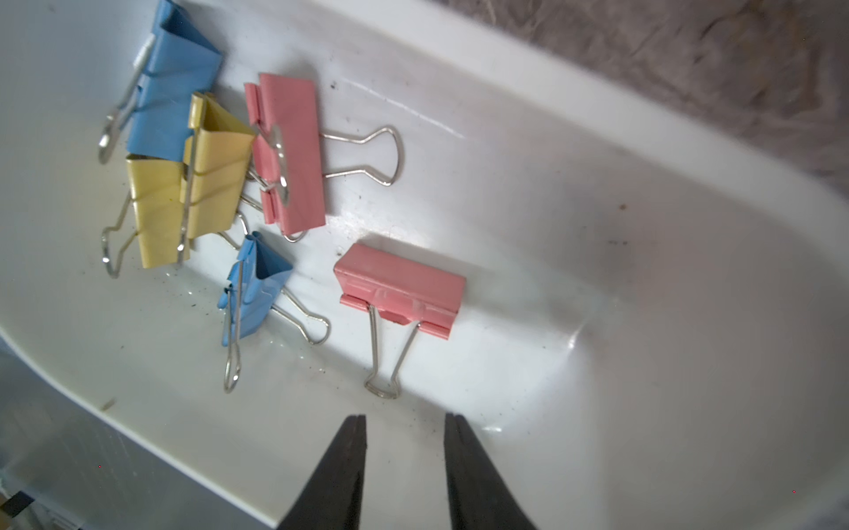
Q1. How distant is the pink clip at (400, 284) from the gripper fingertips? No need to be exact.
A1. Approx. 5 cm.

